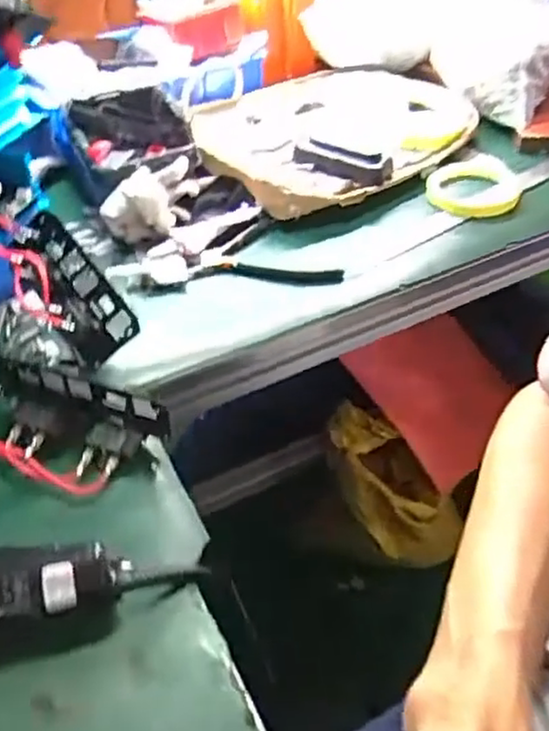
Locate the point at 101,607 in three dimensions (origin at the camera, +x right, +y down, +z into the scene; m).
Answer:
(-0.098, 0.135, 0.398)

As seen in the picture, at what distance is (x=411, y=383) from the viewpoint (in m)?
1.182

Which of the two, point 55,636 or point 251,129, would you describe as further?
point 251,129

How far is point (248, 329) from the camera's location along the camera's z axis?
622 mm

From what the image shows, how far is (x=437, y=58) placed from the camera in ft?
2.768

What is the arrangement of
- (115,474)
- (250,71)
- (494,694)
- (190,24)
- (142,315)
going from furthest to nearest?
(250,71), (190,24), (142,315), (115,474), (494,694)

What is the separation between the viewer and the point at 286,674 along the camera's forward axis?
3.946 ft

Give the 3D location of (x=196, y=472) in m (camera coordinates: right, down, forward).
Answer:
(-0.135, 0.181, 1.194)

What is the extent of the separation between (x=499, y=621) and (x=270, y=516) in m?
0.932

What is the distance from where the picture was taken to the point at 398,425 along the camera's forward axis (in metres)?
1.196

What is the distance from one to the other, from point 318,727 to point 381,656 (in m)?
0.149

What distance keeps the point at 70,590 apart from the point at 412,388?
872 mm

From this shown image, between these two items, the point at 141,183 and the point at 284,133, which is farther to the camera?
the point at 284,133

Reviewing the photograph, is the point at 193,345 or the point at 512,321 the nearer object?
the point at 193,345

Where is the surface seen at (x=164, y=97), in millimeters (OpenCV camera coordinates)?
(-121, -297, 730)

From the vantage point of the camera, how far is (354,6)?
2.864 ft

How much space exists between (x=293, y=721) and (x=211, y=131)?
94.6 cm

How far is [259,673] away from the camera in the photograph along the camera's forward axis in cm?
120.6

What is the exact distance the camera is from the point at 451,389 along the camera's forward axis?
117.3 cm

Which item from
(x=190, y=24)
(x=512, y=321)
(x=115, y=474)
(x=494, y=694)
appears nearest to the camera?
(x=494, y=694)

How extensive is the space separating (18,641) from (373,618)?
3.064 feet

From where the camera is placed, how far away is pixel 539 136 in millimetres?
753

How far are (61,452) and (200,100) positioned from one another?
1.642 ft
